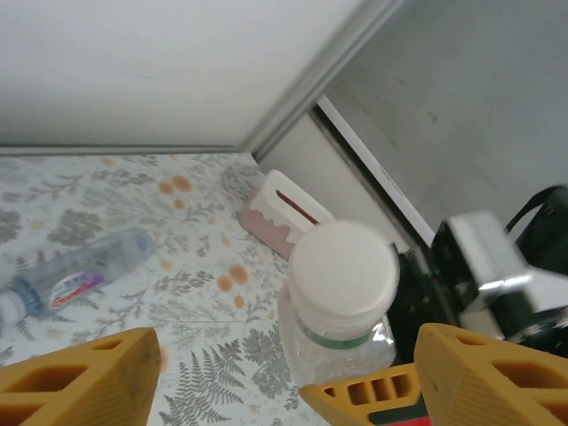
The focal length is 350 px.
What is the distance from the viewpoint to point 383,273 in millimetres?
121

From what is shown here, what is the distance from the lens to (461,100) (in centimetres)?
70.8

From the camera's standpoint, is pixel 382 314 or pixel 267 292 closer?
pixel 382 314

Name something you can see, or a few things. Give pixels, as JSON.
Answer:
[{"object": "clear tea bottle", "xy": [342, 293]}]

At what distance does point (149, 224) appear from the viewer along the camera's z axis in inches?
21.78

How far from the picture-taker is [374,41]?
2.546 feet

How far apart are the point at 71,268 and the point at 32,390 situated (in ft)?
1.199

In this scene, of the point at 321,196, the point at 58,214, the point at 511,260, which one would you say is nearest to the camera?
the point at 511,260

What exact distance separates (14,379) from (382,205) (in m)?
0.832

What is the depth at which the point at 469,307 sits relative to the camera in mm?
173

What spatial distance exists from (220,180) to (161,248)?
24.1cm

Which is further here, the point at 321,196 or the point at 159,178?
the point at 321,196

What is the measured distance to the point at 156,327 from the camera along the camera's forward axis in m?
0.461

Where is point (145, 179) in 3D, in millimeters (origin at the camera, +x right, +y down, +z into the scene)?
(-233, -58, 605)

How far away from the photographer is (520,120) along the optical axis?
65.9 centimetres

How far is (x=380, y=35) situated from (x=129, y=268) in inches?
27.59

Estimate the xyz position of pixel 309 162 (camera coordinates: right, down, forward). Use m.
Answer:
(0.078, -0.134, 0.936)

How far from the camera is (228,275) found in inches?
23.56
